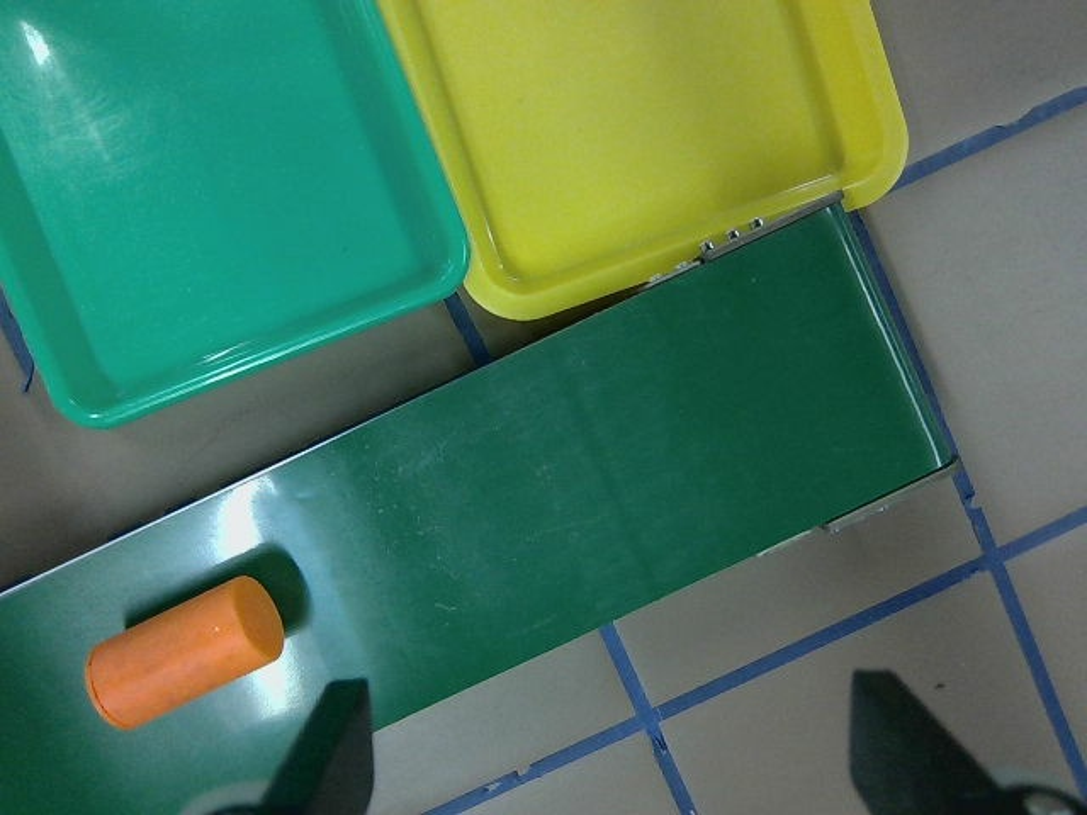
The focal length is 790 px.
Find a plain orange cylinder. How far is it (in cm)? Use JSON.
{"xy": [225, 632], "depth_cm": 37.4}
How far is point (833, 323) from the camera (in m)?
0.406
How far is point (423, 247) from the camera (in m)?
0.453
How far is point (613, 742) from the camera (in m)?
0.491
